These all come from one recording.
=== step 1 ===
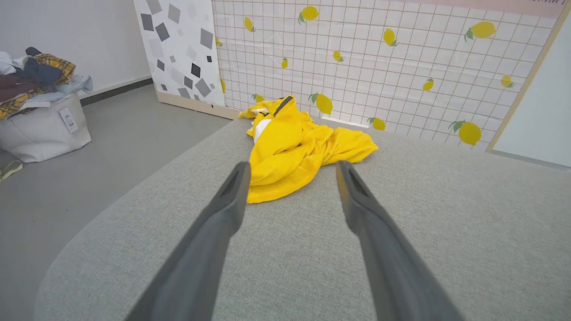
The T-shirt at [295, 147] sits 31.9 centimeters from the camera.
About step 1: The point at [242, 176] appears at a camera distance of 9.8 centimeters.
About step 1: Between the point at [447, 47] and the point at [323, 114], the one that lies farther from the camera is the point at [323, 114].
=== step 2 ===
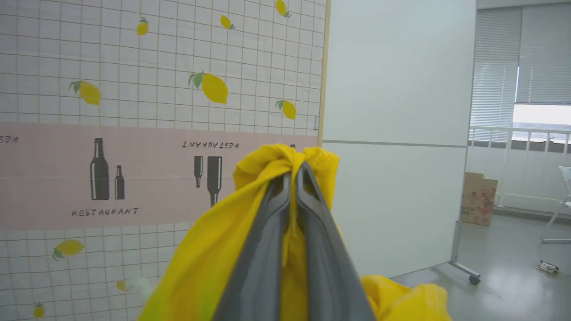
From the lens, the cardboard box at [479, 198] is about 188.3 centimeters away.
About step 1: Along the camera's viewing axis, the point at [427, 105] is 83.6 centimeters out.
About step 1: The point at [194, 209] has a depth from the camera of 27.5 centimeters.
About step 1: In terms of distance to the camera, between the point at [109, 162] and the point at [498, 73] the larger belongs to the point at [109, 162].
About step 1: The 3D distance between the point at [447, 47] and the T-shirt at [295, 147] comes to 76.1 centimeters.
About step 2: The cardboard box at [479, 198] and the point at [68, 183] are 270.7 centimeters apart.
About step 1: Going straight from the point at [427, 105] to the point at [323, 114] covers 41.6 centimeters.
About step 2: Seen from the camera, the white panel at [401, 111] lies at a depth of 89.7 centimeters.
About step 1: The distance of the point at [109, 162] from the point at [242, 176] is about 114.4 centimeters.
